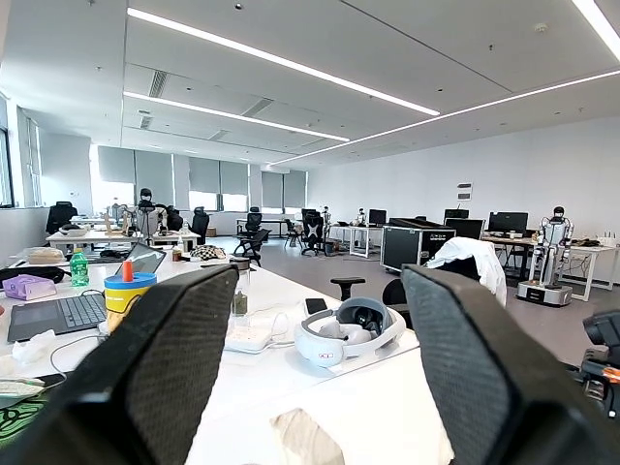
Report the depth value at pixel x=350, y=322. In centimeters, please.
roughly 83.6 centimeters
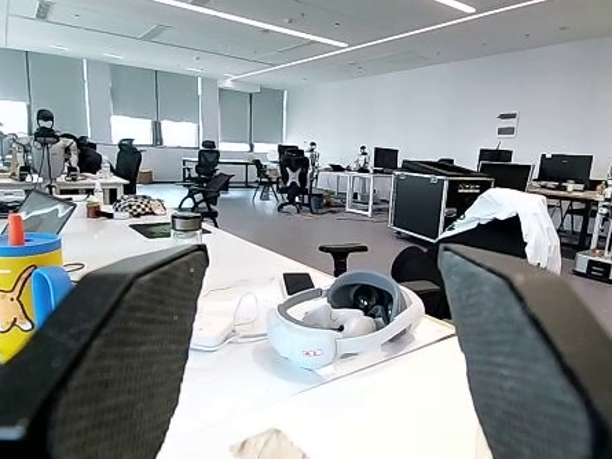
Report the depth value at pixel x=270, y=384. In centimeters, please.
roughly 60.2 centimeters
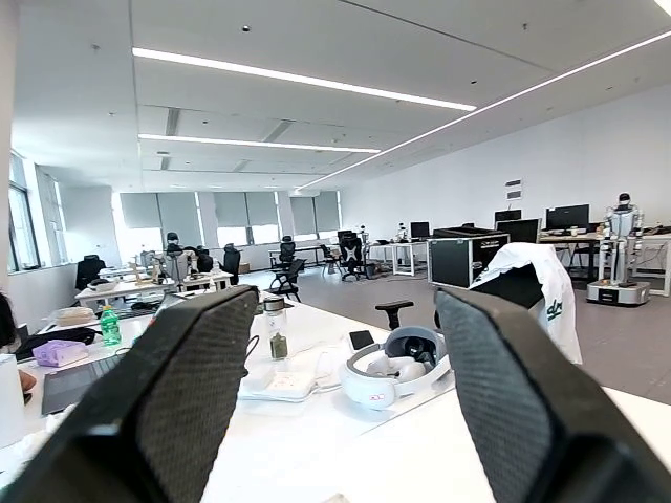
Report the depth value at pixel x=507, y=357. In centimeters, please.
roughly 6.2 centimeters
